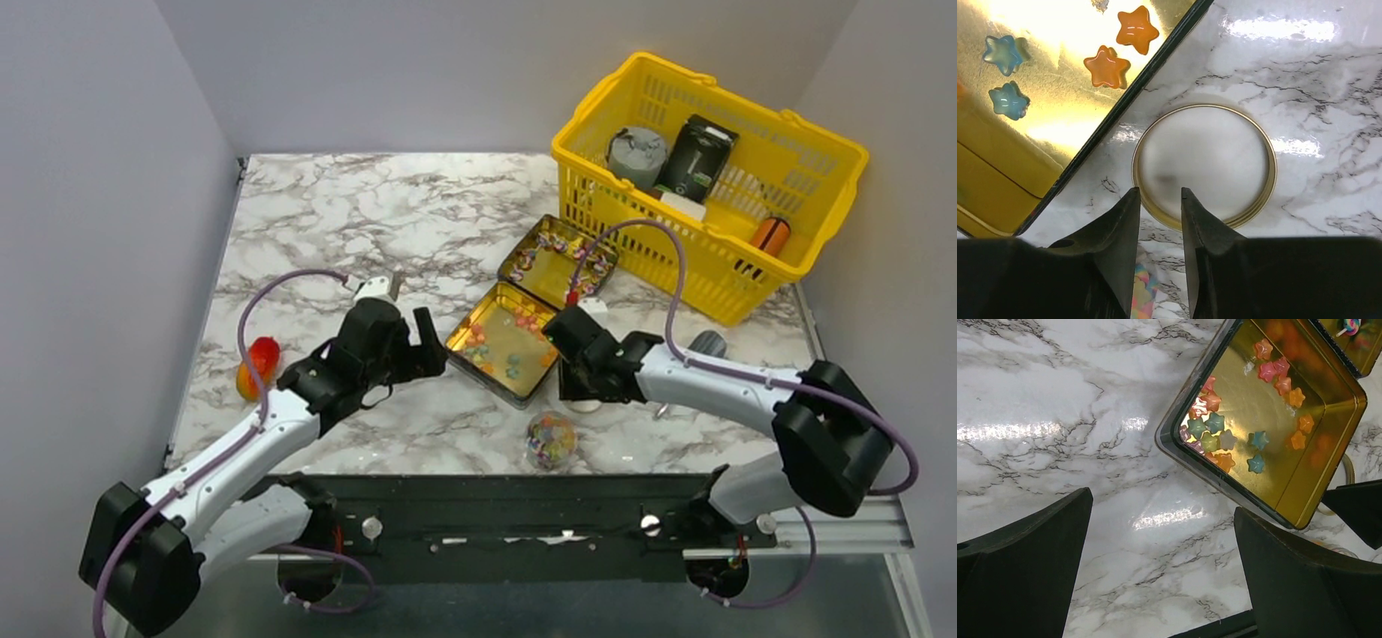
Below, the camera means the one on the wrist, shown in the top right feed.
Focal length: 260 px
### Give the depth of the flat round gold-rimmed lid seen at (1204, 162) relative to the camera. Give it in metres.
0.163 metres

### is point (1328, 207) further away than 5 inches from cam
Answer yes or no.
Yes

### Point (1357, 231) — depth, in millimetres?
175 millimetres

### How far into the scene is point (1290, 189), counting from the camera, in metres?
0.165 metres

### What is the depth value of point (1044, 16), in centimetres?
13.6 centimetres

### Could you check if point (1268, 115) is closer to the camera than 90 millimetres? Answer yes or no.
No

